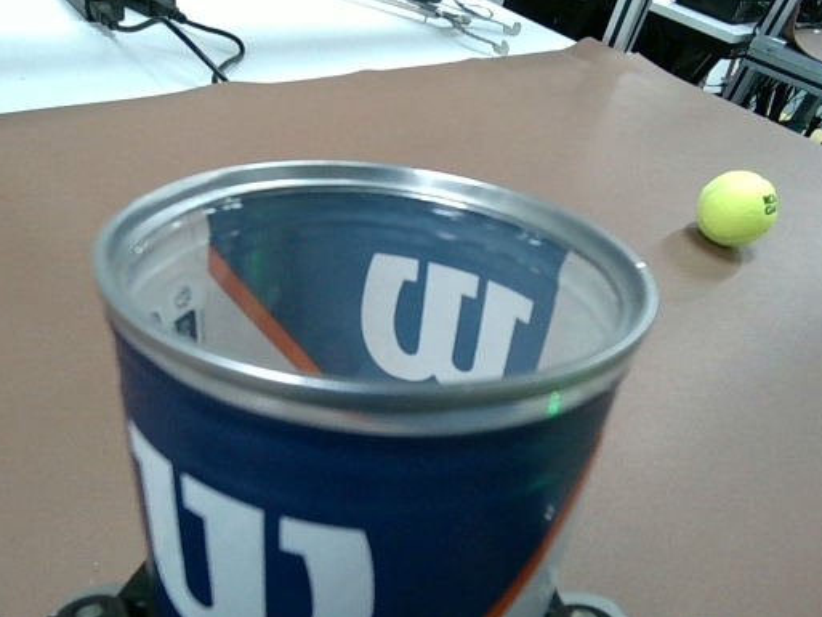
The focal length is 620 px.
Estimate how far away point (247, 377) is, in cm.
7.1
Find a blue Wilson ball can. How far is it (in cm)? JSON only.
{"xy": [372, 354], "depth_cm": 15.1}
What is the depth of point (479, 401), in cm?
7.3
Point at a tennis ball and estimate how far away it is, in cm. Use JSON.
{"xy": [739, 201], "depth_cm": 54.9}
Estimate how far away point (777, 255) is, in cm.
58.6
